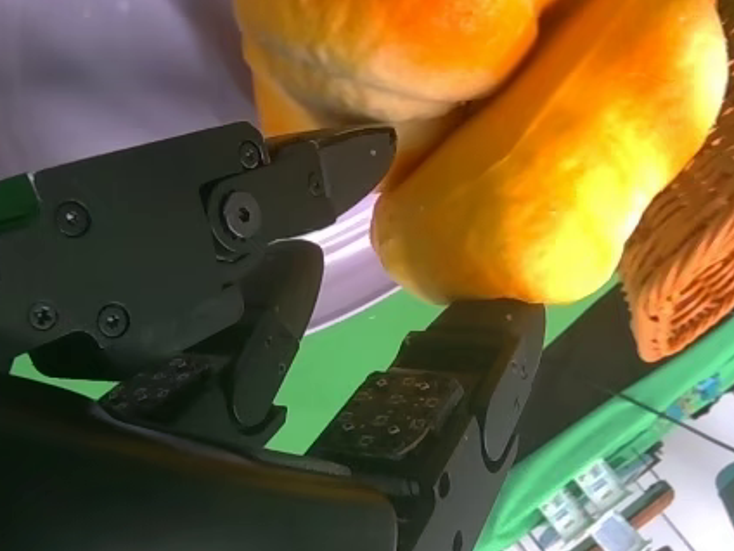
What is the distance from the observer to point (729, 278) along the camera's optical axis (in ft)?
1.227

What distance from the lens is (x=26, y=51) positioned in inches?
5.01

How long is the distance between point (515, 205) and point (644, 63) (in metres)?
0.036

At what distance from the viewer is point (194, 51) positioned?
15.0 cm

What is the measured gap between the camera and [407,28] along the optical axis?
11.3 cm

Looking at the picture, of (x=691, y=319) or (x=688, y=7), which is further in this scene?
(x=691, y=319)

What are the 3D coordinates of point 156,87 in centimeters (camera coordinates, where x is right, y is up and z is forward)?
(-4.5, 4.1, 15.1)

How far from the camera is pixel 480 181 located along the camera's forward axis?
13.4cm

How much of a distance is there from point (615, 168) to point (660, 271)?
0.126m

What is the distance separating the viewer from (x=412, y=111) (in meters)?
0.132

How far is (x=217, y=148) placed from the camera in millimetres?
113

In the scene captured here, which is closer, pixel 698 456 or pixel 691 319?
pixel 691 319

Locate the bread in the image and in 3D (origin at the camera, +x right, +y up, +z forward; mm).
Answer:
[563, 167], at (38, 21, 131)

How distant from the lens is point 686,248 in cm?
23.3

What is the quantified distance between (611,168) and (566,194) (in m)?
0.011

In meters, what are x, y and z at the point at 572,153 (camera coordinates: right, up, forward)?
(0.040, 0.024, 0.131)

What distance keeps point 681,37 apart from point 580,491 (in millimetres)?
822
